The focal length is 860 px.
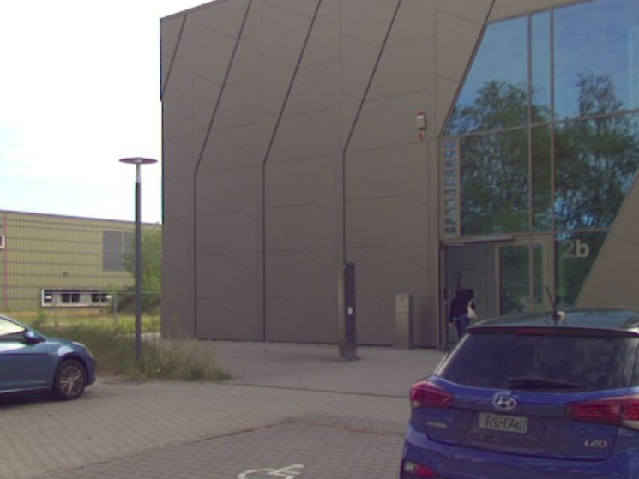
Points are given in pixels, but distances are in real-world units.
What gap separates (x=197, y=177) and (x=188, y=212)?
3.47 ft

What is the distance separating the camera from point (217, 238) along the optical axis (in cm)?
2505

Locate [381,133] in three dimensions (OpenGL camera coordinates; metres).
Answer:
(1.50, 2.58, -21.87)

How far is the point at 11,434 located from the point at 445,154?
44.2 feet

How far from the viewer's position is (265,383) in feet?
48.1

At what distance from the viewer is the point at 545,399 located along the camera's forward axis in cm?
481

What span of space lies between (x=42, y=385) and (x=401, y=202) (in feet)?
37.3

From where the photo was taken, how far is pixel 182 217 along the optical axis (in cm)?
2591

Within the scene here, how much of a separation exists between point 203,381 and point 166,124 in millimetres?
13405

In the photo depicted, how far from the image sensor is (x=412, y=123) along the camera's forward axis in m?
21.3

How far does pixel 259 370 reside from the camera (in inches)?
674

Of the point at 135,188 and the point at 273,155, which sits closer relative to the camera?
the point at 135,188

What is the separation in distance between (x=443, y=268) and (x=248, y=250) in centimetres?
695

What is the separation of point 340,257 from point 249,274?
10.5ft

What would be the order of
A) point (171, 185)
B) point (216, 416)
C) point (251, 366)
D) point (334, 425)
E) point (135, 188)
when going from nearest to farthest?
point (334, 425)
point (216, 416)
point (135, 188)
point (251, 366)
point (171, 185)

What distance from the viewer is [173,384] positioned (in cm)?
1486

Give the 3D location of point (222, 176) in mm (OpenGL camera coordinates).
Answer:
(-2878, 1770, -25076)

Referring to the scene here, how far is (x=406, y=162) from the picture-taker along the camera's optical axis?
2134 cm

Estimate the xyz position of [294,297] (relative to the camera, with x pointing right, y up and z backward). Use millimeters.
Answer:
(-705, -1549, -23114)

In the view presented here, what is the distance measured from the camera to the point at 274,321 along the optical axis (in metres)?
23.6

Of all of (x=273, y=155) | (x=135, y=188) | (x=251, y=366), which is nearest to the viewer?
(x=135, y=188)

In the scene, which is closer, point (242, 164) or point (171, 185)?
point (242, 164)

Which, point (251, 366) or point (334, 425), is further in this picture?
point (251, 366)
